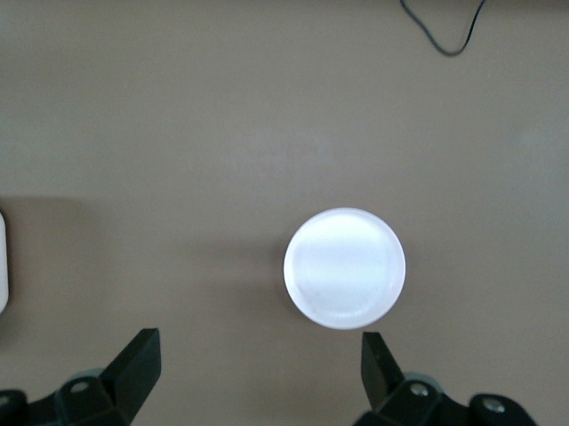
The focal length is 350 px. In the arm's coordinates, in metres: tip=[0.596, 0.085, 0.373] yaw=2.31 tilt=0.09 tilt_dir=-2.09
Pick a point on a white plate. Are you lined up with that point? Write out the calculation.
White plate: pixel (344, 257)
Going straight down, the gripper lands at: (284, 244)
Error right in the image ≈ 0.094 m
Error up in the image ≈ -0.020 m
Image right, in the arm's axes = (cos(yaw), sin(yaw)) = (cos(2.31), sin(2.31)) = (-0.674, 0.739)
Image up, in the arm's axes = (-sin(yaw), cos(yaw)) = (-0.739, -0.674)
Move = error right * image right + error up * image up = 0.094 * (-0.674, 0.739) + (-0.020) * (-0.739, -0.674) = (-0.049, 0.083) m
Goal = tip + move = (0.596, 0.085) + (-0.049, 0.083) = (0.547, 0.168) m
Length of the move = sqrt((-0.049)^2 + 0.083^2) = 0.096 m
Lined up (within 0.02 m)? 0.096 >= 0.02, so no
